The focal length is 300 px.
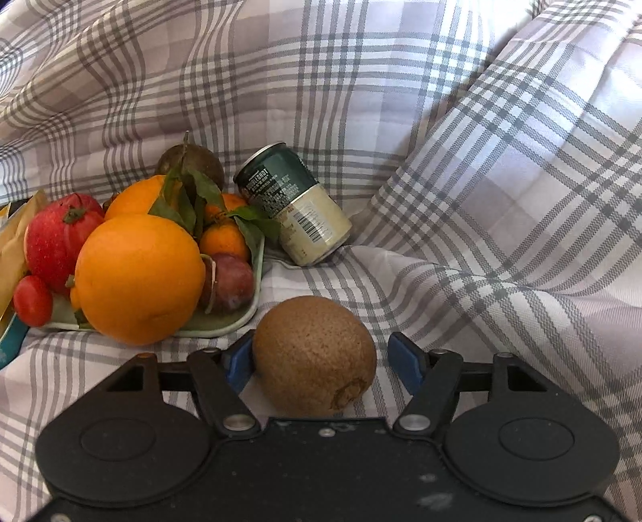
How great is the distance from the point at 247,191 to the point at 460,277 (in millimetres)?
158

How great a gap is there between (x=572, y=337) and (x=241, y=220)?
0.20 metres

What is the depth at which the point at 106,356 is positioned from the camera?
0.13 metres

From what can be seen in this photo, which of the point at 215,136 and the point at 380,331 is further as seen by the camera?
the point at 215,136

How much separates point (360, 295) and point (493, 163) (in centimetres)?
11.3

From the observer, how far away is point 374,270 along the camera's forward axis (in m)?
0.20

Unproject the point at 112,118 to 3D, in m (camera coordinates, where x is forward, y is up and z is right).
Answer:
(0.193, 0.129, -0.192)

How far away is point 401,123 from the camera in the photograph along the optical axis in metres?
0.19

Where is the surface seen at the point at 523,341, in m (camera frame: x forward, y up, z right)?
(0.092, -0.029, 0.072)

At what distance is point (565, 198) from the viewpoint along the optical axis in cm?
10.4

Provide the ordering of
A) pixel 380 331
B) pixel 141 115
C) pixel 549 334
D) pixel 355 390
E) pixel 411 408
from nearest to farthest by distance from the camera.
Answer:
pixel 411 408 → pixel 549 334 → pixel 355 390 → pixel 380 331 → pixel 141 115

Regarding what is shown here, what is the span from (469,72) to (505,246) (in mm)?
114

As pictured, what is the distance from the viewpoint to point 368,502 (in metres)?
0.04

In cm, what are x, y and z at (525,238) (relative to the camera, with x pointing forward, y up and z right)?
(12.6, 1.2, 9.7)

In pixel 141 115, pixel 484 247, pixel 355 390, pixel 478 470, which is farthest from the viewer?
pixel 141 115

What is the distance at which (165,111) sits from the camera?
0.20m

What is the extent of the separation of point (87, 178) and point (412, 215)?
0.987 ft

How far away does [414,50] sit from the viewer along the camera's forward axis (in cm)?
15.4

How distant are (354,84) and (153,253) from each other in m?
0.17

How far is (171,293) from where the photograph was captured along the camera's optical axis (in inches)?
4.62

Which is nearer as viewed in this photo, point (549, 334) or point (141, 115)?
point (549, 334)

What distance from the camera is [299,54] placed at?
0.17 m

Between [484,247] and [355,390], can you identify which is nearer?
[355,390]
